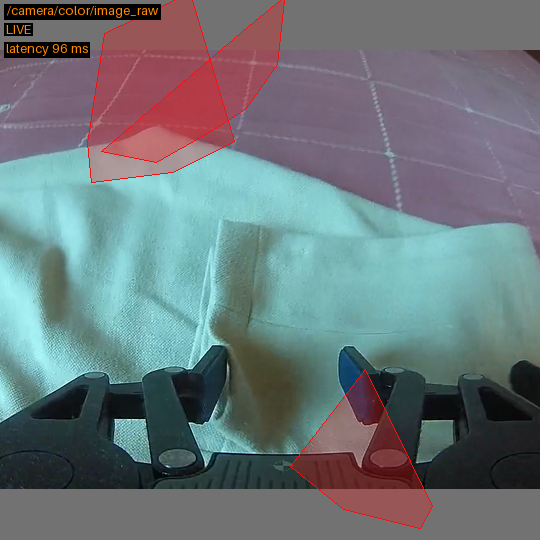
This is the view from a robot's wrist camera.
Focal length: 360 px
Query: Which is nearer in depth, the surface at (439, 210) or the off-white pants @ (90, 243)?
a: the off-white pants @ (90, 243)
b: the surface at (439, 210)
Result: a
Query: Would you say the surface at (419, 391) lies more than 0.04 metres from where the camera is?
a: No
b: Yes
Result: b
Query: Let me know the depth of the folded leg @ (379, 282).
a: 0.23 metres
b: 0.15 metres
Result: a
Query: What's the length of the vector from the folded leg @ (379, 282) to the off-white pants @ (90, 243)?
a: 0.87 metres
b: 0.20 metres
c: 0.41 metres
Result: b
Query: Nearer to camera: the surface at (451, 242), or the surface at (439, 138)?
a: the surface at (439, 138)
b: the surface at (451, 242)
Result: b
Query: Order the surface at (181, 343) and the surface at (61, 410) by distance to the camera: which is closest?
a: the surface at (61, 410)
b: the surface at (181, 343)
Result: a
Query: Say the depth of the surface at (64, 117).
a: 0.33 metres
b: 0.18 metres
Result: a
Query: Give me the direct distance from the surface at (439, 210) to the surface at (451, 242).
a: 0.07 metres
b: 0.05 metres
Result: a
